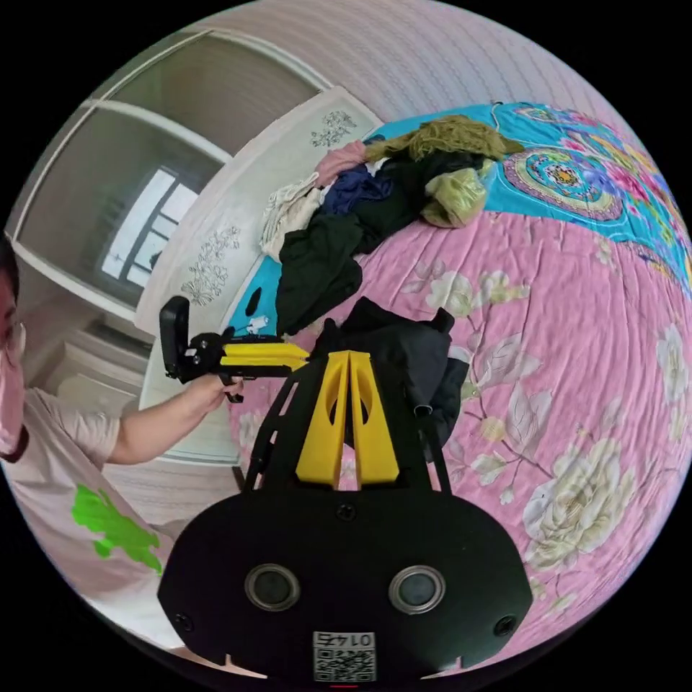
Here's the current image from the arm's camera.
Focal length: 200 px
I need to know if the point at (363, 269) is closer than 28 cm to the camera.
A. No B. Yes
A
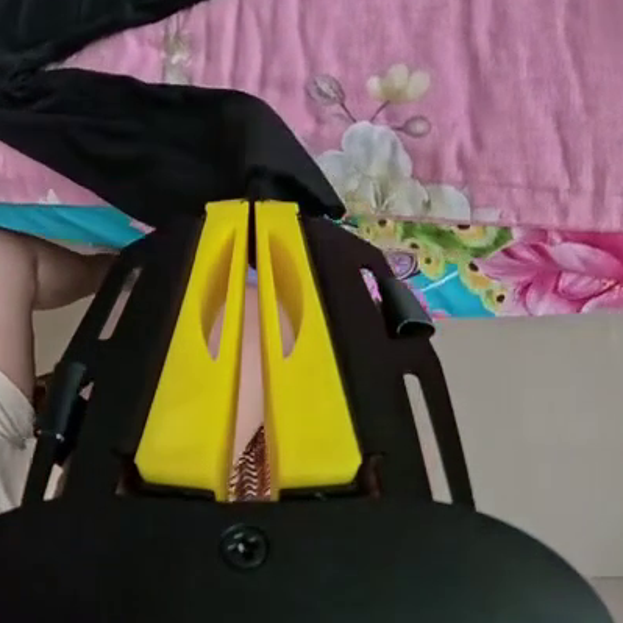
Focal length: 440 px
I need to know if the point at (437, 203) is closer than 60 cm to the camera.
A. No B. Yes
B
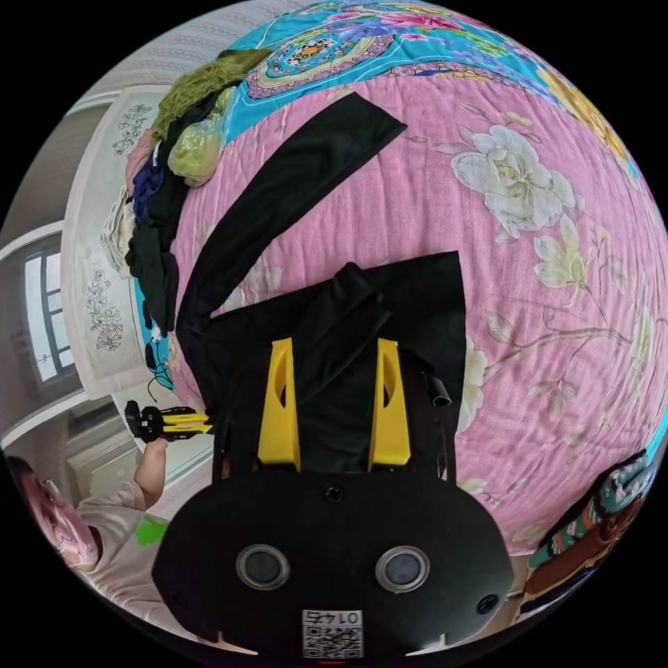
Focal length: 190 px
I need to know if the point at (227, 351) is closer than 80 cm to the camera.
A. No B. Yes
B
